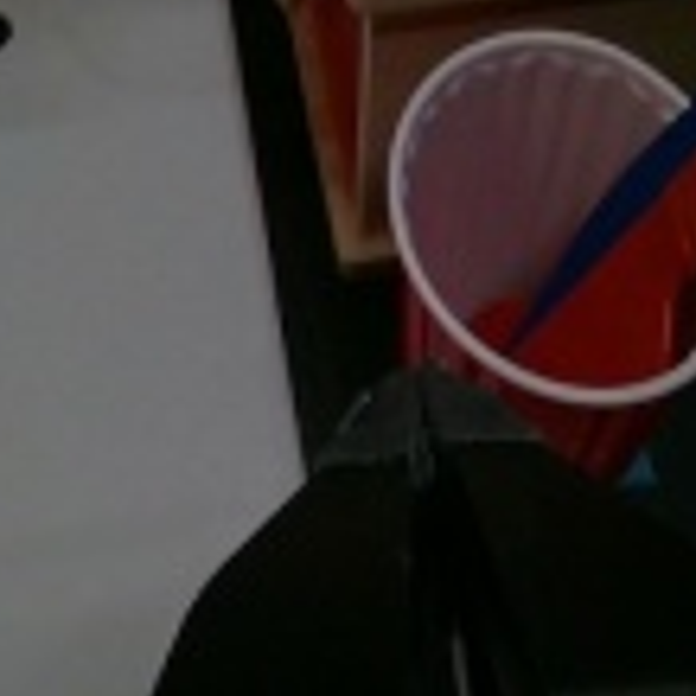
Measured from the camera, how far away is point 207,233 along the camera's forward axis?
1.271ft

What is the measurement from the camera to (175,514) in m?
0.333

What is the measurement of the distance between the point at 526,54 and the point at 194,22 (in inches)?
7.92

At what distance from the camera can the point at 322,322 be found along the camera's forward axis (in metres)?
0.371

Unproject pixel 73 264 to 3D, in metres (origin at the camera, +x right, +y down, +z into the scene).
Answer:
(-0.103, -0.023, 0.378)

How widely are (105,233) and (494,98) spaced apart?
168mm

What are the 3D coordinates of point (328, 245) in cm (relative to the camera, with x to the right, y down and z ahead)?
(-0.7, -3.0, 38.7)

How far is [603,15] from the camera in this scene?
324 mm

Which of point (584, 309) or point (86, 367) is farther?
point (86, 367)

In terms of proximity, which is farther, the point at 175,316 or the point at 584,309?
the point at 175,316

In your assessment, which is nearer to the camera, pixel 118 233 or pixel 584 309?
pixel 584 309

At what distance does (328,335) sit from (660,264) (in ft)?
0.493

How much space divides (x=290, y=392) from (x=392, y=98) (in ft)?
0.283

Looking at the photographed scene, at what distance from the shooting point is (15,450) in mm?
341

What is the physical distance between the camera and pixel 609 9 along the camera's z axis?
32.3cm

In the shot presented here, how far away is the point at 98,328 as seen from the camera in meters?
0.365

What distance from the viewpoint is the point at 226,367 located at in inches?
14.15

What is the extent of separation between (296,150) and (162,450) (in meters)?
0.117

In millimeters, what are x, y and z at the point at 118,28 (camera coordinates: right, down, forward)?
(-101, -105, 438)

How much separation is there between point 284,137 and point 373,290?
0.229 ft

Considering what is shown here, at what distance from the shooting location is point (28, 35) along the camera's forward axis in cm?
43.4
